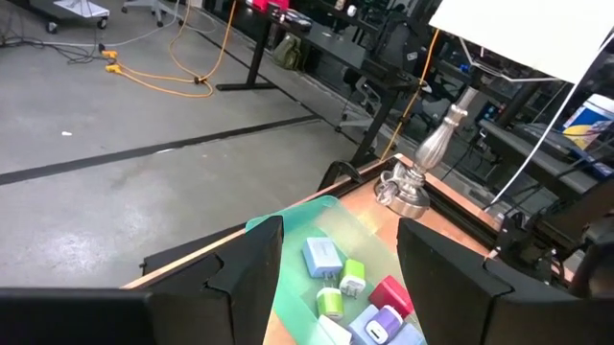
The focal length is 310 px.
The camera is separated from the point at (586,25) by 0.4 m.
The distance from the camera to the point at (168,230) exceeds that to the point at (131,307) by 1.4 m.
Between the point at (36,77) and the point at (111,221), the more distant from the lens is the point at (36,77).
